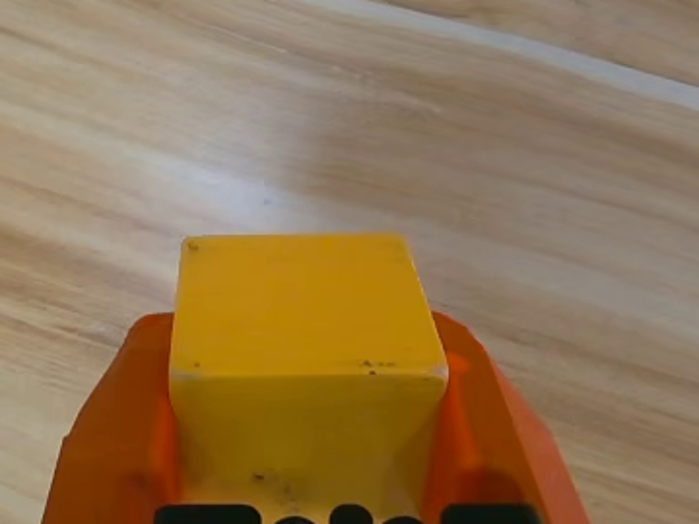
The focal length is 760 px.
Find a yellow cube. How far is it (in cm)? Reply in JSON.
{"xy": [309, 377], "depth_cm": 11.6}
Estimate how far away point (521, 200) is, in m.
0.213
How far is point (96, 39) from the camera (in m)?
0.218
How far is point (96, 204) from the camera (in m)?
0.234
